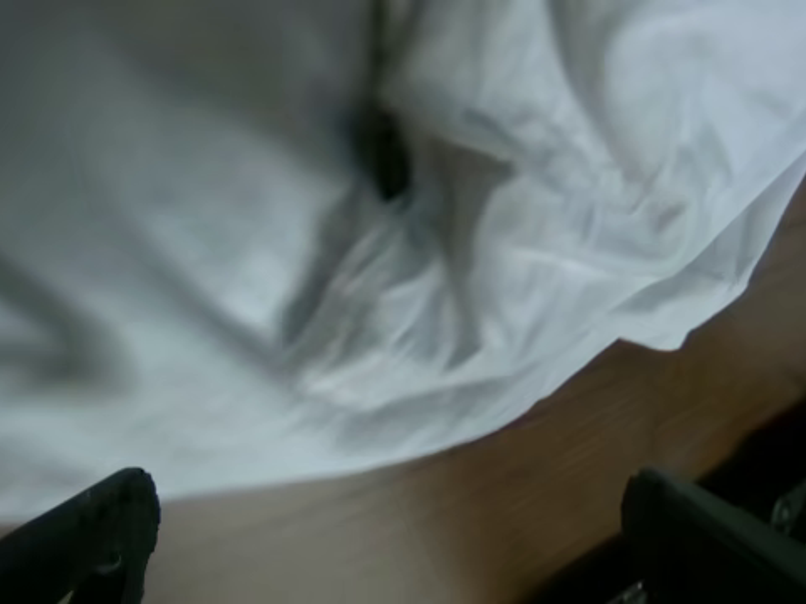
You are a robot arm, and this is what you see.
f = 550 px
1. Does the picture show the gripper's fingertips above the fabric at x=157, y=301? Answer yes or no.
No.
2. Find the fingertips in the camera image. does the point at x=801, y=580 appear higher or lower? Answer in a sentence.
The point at x=801, y=580 is lower in the camera image.
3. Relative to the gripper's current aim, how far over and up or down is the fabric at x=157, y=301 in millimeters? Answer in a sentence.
Slide 54 mm left and 17 mm up.
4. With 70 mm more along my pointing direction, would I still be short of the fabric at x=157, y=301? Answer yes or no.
no
